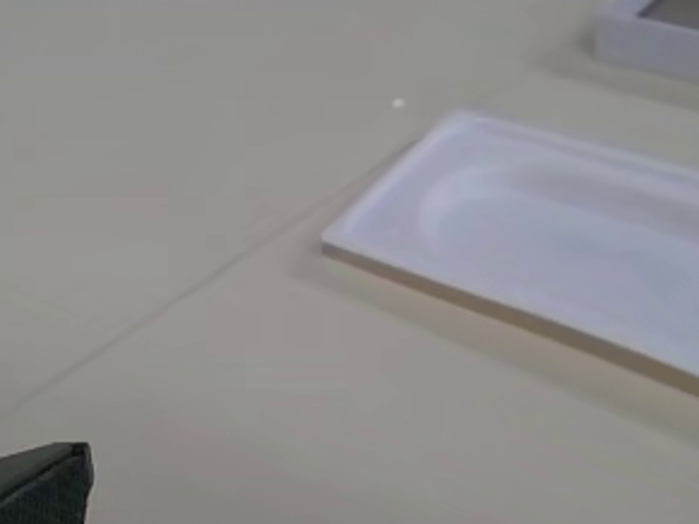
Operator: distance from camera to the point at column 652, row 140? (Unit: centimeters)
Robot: roughly 34.5 centimeters
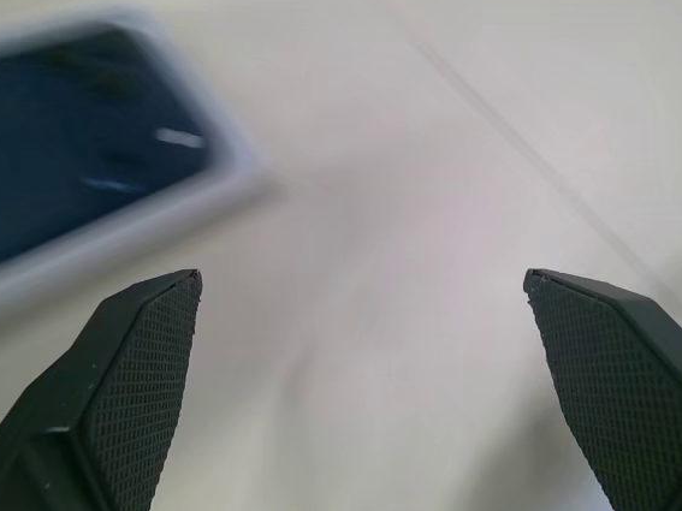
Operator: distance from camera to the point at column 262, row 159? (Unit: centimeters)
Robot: roughly 17.8 centimeters
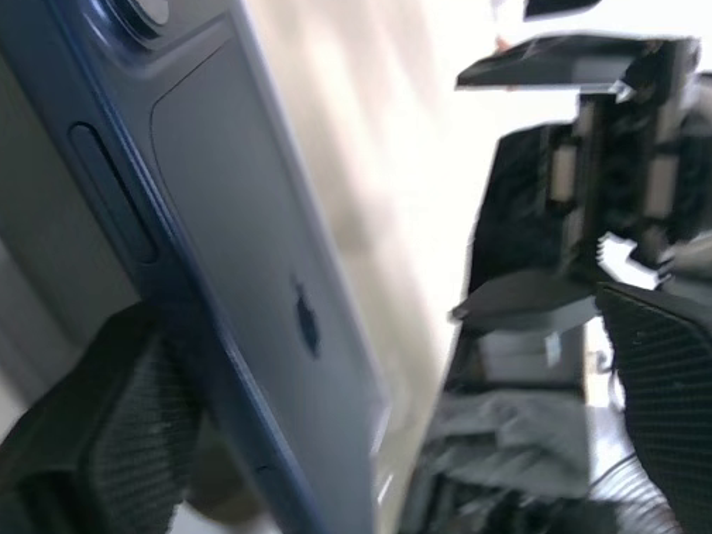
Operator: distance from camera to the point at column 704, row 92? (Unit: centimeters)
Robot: roughly 17.0 centimeters
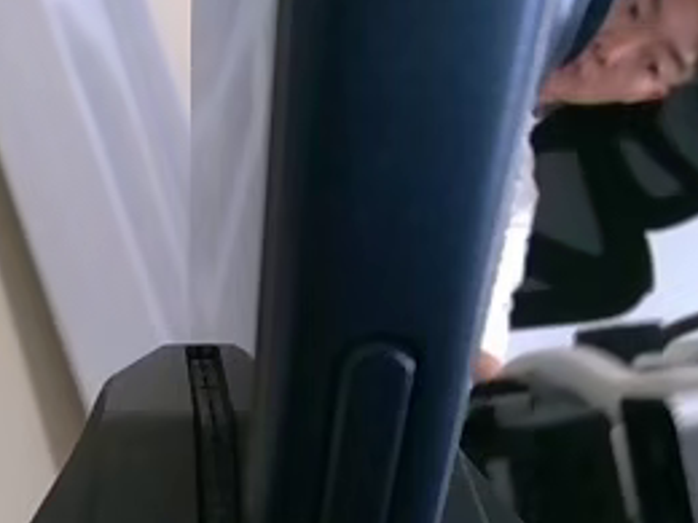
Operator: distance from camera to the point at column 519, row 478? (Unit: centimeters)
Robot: roughly 26.6 centimeters
